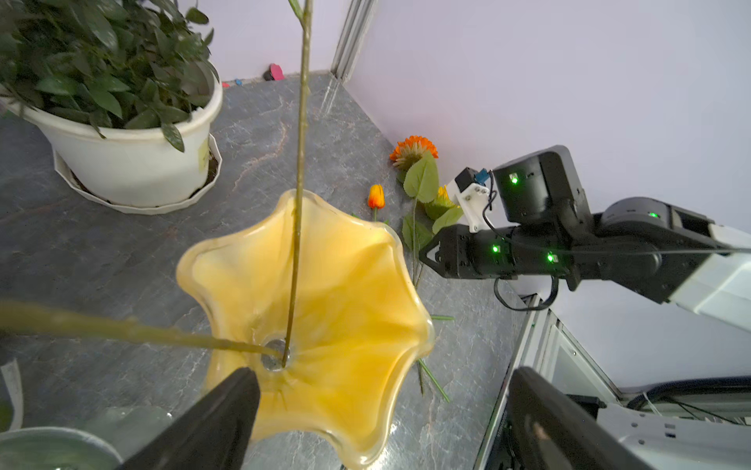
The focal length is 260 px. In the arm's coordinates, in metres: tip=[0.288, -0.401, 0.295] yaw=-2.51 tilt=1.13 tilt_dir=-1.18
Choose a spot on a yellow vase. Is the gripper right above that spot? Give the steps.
Yellow vase: at (236, 286)
Spot straight below the gripper: (268, 413)
Gap right in the image ≈ -0.059 m
Gap up in the image ≈ 0.055 m
Image right, in the arm's axes = (cos(yaw), sin(yaw)) = (cos(-2.51), sin(-2.51)) = (-0.807, -0.590)
Image up, in the arm's axes = (-sin(yaw), cos(yaw)) = (0.590, -0.807)
Move = gap right × image right + gap up × image up = -0.059 × (-0.807, -0.590) + 0.055 × (0.590, -0.807) = (0.080, -0.010) m
Goal = tip + move = (0.288, -0.401) + (0.080, -0.010) = (0.368, -0.411) m
Length of the move = √(0.080² + (-0.010)²) = 0.081 m
Lined up (within 0.02 m)? 0.081 ≥ 0.02, so no
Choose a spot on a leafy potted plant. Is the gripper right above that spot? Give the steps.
Leafy potted plant: at (108, 74)
Spot straight below the gripper: (268, 413)
Gap right in the image ≈ -0.192 m
Gap up in the image ≈ 0.203 m
Image right, in the arm's axes = (cos(yaw), sin(yaw)) = (cos(-2.51), sin(-2.51)) = (-0.807, -0.590)
Image up, in the arm's axes = (-sin(yaw), cos(yaw)) = (0.590, -0.807)
Move = gap right × image right + gap up × image up = -0.192 × (-0.807, -0.590) + 0.203 × (0.590, -0.807) = (0.275, -0.051) m
Goal = tip + move = (0.288, -0.401) + (0.275, -0.051) = (0.563, -0.452) m
Length of the move = √(0.275² + (-0.051)²) = 0.280 m
Lined up (within 0.02 m)? 0.280 ≥ 0.02, so no
